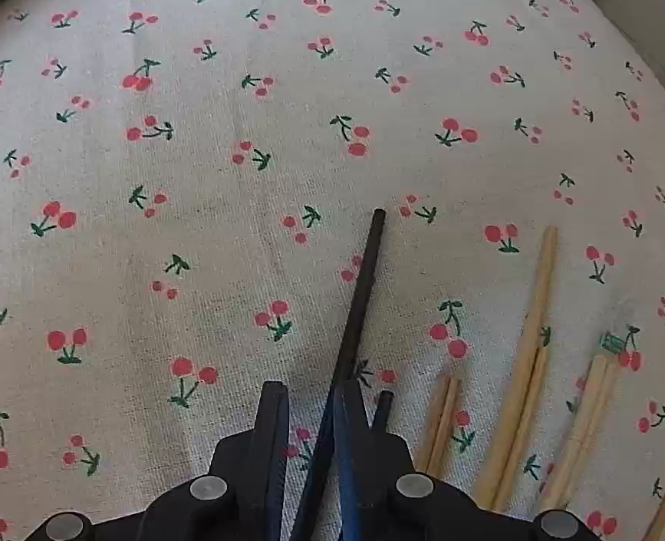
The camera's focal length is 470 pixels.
Operator: What is the depth value of the point at x=558, y=225? (in centimetres)
Robot: approximately 16.5cm
Operator: I want the one farther from the camera, the point at x=620, y=51 or the point at x=80, y=510.
Robot: the point at x=620, y=51
Operator: Using depth, how far is the point at x=558, y=225 from the point at x=31, y=161? (in centimetres)
Robot: approximately 20.2cm
Operator: the point at x=327, y=526 or the point at x=31, y=161 nearer to camera
Robot: the point at x=327, y=526
Operator: How much distance separates the camera from the point at x=220, y=358? (in centimetres)
Robot: approximately 13.5cm
Operator: From the camera, how far is the point at x=130, y=197? (in centimetres)
Robot: approximately 14.9cm
Operator: Tell me the distance between the point at x=80, y=510 and the point at x=620, y=51. (in centimetres)
Robot: approximately 32.8cm
Operator: How distant is the point at x=327, y=526 from the point at x=130, y=197? (in centimetres)
Robot: approximately 12.3cm
